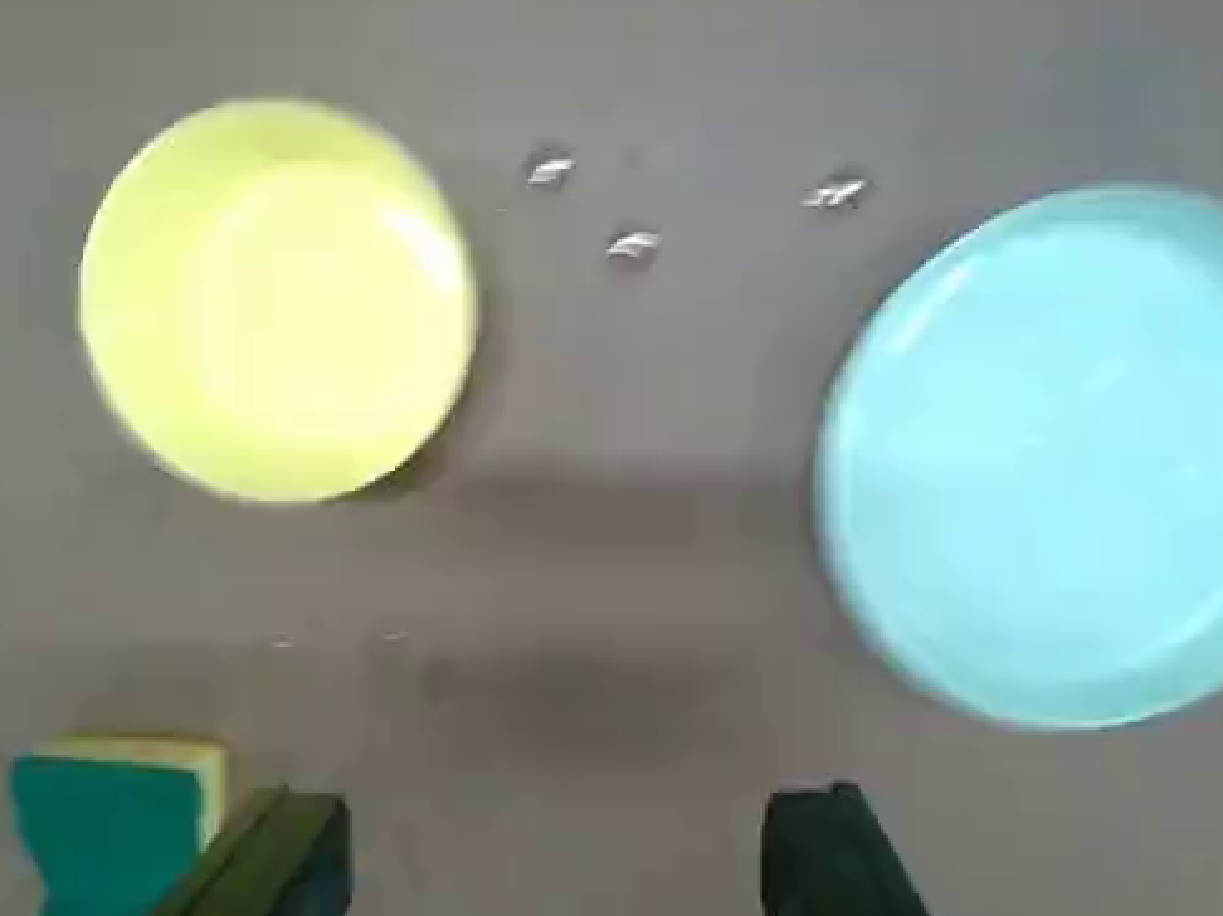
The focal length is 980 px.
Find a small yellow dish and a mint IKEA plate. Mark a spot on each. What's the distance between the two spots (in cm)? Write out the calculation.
Small yellow dish: pixel (278, 290), depth: about 33.1 cm
Mint IKEA plate: pixel (1095, 471), depth: about 34.6 cm
Difference in the image plane: about 29.3 cm
Depth difference = 34.6 - 33.1 = 1.5 cm
Straight-line distance = sqrt(difference in the image plane^2 + depth difference^2) = sqrt(29.3^2 + 1.5^2) = 29.3 cm
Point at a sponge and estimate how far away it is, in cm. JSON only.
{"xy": [122, 811], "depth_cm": 34.3}
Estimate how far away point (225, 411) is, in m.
0.333
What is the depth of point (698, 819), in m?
0.371
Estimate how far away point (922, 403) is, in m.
0.342
